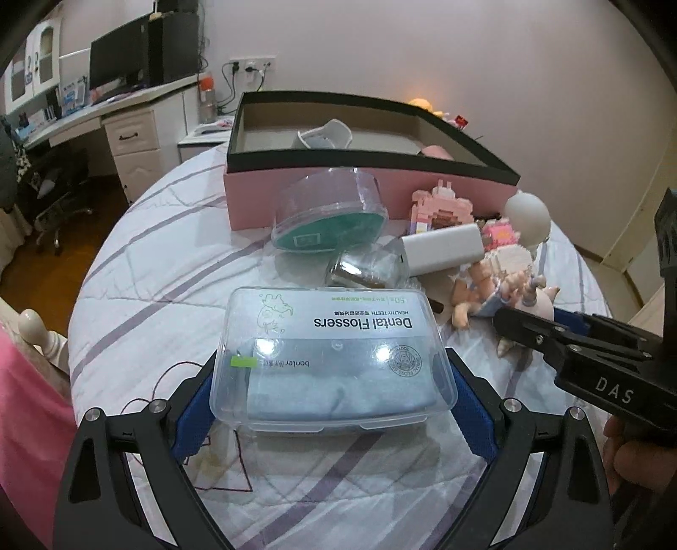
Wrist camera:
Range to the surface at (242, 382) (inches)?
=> 3.2 inches
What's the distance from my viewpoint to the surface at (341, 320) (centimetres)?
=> 10.0 centimetres
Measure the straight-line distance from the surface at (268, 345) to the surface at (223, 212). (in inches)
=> 5.4 inches
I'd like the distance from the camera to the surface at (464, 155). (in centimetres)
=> 28.1 centimetres
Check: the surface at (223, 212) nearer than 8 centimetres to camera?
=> nope
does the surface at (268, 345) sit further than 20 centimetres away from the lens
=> nope
